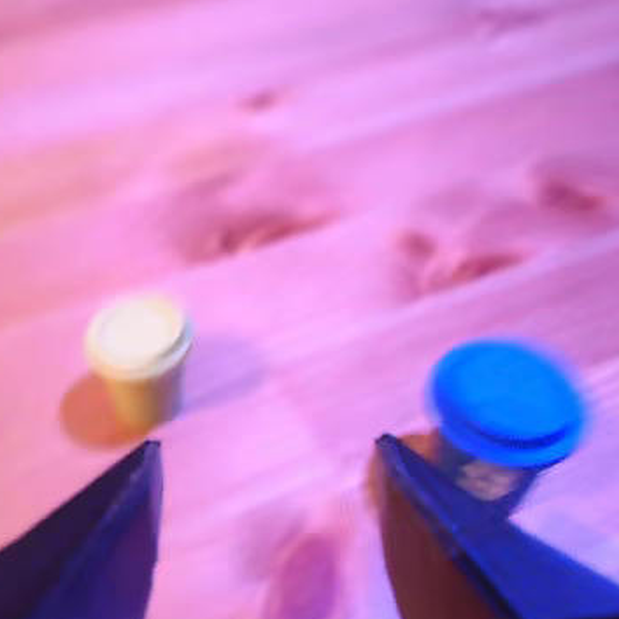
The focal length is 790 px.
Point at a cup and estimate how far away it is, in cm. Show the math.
Pixel: (141, 337)
Opposite edges: (117, 302), (176, 412)
Size in the image = √((176 - 117)² + (412 - 302)²) = 125 px
Physical size ≈ 3.7 cm
Distance from the camera = focal length × physical size / size in the image = 790 × 3.7 / 125 = 23.4 cm
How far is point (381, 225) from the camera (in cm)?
29.8
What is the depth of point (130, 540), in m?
0.11
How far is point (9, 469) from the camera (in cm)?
22.5
